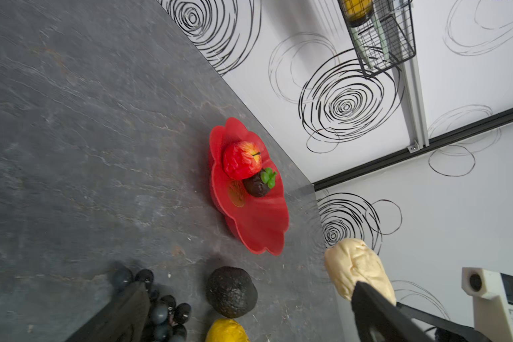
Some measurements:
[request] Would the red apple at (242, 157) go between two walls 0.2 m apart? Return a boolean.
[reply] True
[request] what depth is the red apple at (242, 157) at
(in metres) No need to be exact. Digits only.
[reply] 0.41
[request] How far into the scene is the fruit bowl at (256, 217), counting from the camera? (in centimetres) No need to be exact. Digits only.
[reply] 47
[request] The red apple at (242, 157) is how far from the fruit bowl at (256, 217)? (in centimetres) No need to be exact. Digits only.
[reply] 13
